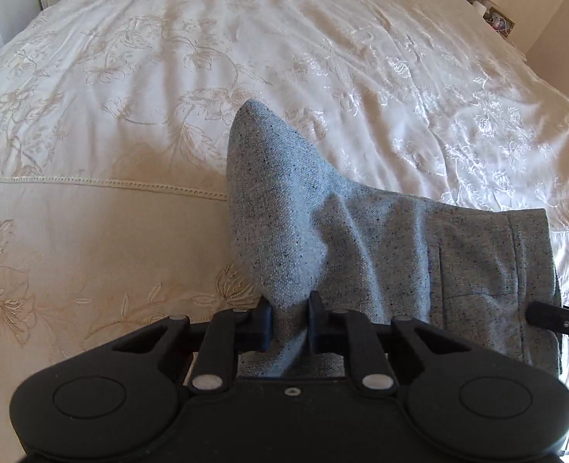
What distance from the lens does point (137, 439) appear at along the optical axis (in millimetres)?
39

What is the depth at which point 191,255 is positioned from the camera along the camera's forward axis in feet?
0.685

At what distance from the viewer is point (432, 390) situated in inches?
2.01

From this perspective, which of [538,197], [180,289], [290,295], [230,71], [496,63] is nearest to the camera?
[290,295]

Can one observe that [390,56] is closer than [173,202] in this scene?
No

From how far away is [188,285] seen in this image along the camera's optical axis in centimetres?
20.1

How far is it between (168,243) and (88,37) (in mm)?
388

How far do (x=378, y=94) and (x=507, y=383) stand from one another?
1.200 feet

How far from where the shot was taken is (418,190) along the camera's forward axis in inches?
10.91

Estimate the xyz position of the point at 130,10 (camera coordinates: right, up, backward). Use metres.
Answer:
(-0.277, 0.387, -0.335)

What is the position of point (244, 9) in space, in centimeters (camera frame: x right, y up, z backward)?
(-7.2, 37.6, -37.6)

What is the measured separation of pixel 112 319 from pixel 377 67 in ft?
1.476

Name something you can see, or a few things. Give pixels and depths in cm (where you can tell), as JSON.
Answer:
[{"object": "pants", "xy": [330, 240]}, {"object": "bedspread", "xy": [136, 151], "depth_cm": 22.5}]

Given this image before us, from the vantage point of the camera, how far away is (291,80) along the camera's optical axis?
304mm

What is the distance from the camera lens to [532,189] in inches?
14.23

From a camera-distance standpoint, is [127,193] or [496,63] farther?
[496,63]

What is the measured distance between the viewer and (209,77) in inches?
11.07

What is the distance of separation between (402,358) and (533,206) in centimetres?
47.0
